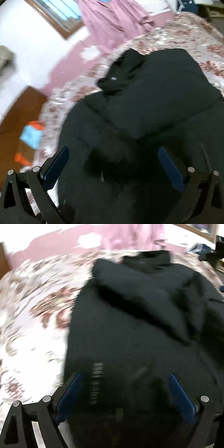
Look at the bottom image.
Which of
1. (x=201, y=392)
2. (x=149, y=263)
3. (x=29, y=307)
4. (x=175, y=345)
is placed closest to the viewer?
(x=201, y=392)

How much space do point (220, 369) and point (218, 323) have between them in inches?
4.65

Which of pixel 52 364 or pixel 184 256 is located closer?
pixel 52 364

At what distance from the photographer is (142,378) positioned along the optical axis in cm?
14.3

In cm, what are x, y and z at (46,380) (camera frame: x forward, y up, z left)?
(16.9, -7.1, 10.9)

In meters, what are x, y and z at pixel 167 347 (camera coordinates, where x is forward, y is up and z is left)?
(0.167, -0.016, -0.082)

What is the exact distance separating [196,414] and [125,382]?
102mm

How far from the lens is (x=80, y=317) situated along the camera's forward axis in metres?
0.204

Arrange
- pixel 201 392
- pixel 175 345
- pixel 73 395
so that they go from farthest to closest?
pixel 175 345
pixel 201 392
pixel 73 395

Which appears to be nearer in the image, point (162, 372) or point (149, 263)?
point (162, 372)

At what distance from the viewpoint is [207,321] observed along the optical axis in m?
0.204

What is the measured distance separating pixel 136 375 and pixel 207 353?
0.127 metres

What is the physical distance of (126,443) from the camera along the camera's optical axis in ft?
0.329

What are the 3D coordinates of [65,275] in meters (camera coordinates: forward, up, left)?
(0.379, 0.219, 0.173)

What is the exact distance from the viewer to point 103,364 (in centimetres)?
16.1

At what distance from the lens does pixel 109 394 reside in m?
0.138

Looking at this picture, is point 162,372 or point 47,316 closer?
point 162,372

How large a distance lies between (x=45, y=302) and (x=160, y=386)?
0.292 meters

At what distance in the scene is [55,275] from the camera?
1.304 ft

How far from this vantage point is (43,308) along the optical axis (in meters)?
0.238

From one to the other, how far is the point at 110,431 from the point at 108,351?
0.108 meters

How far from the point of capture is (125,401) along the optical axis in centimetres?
13.1

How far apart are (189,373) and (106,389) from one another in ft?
0.368
